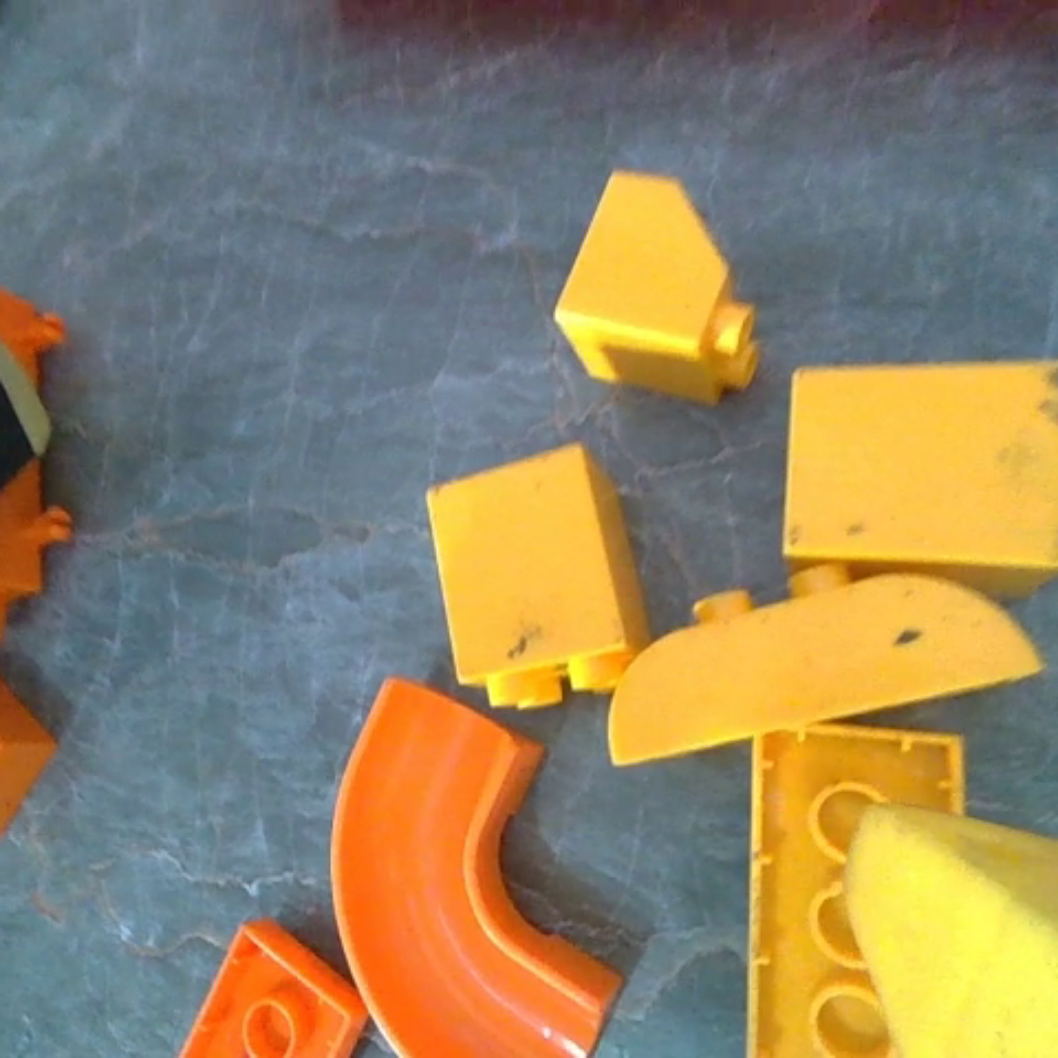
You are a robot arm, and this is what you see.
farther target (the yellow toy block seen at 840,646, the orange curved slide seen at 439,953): the orange curved slide
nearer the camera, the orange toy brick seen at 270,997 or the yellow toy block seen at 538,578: the yellow toy block
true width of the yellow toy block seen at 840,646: 2.4 cm
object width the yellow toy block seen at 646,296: 3.2 cm
